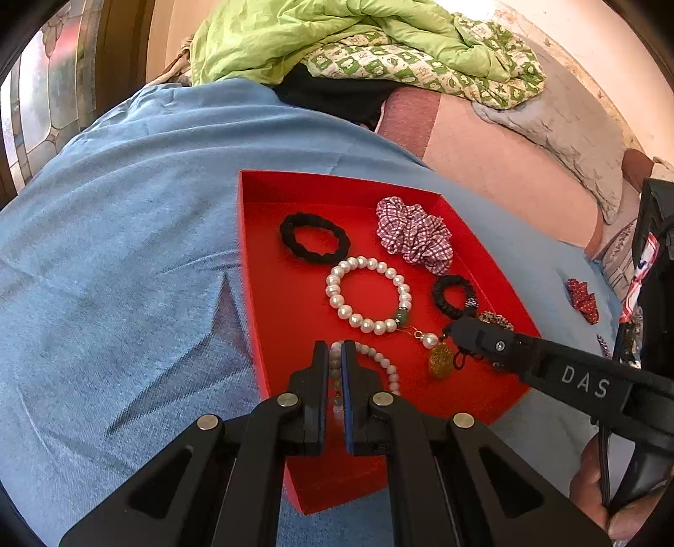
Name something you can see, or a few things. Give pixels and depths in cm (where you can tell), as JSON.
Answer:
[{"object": "blue cloth", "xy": [127, 253], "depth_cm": 15.0}, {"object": "gold pendant", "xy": [440, 360], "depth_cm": 16.1}, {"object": "small bead bracelet", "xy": [381, 360]}, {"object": "red dotted bow", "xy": [584, 299]}]

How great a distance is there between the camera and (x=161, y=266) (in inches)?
6.12

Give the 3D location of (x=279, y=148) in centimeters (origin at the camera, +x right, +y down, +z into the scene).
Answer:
(-7.1, -17.0, 29.5)

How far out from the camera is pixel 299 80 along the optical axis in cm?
42.8

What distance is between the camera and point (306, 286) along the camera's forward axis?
183mm

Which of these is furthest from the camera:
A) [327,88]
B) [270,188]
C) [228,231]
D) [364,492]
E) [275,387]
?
[327,88]

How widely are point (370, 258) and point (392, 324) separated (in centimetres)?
6.2

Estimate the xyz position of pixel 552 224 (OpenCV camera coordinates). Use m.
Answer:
(0.592, -0.157, 0.510)

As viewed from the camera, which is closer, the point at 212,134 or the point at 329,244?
the point at 329,244

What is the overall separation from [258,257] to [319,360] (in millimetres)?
109

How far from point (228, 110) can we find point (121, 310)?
339 mm

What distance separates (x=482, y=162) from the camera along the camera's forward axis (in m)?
0.46

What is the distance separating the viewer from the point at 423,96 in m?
0.42

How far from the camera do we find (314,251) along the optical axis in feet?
0.68

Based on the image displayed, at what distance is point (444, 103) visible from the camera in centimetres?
41.8

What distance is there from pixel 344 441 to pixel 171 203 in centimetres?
23.0

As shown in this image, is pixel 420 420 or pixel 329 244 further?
pixel 329 244

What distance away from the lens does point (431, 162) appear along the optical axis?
1.594ft
